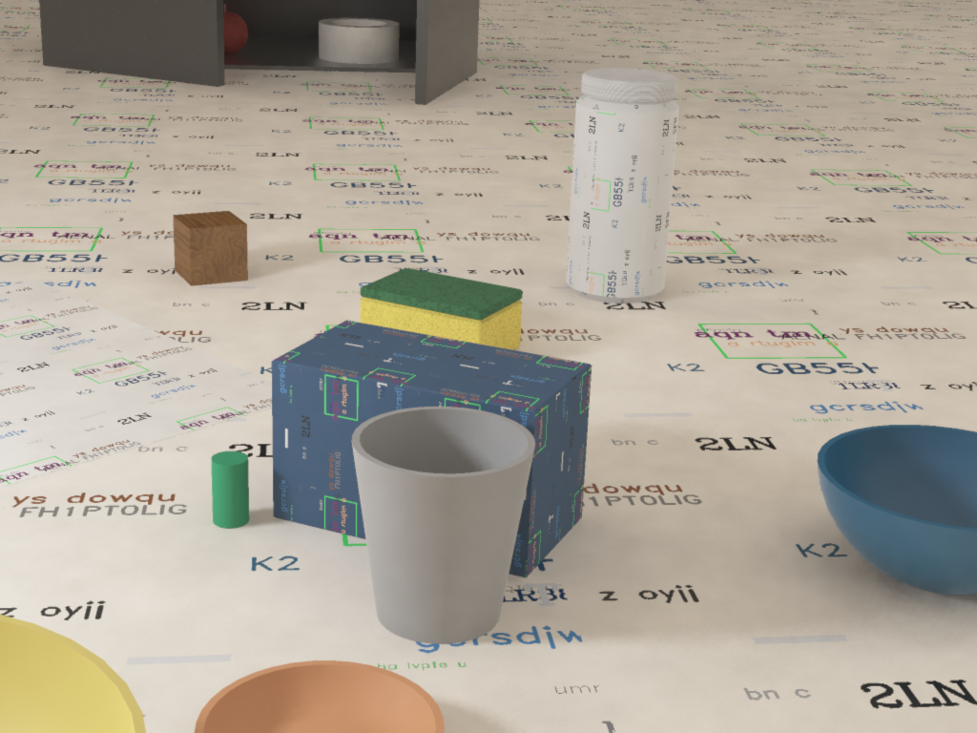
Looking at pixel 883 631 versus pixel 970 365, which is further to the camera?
pixel 970 365

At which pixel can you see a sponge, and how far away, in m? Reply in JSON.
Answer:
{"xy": [445, 307], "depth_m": 0.886}

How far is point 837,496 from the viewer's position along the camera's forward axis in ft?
2.091

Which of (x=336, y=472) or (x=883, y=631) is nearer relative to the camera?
(x=883, y=631)

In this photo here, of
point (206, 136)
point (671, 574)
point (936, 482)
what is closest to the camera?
point (671, 574)

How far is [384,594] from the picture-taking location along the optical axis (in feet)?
1.937

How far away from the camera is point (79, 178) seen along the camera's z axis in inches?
52.39

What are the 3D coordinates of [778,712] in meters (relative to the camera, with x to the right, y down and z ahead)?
(0.108, 0.128, 0.552)

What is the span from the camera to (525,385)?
646 mm

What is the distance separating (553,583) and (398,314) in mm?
302

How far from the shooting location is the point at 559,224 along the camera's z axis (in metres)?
1.237

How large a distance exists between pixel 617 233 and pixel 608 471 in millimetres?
293

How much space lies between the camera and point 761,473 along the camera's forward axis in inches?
29.98

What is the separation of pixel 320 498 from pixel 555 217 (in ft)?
2.062

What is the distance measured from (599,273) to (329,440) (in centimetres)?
39.9

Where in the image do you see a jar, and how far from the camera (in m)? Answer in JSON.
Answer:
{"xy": [622, 184], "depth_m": 0.999}

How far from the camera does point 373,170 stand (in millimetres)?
1408

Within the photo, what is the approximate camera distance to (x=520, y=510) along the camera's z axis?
0.587m

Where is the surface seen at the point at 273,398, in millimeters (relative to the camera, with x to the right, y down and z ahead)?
(-97, 14, 670)
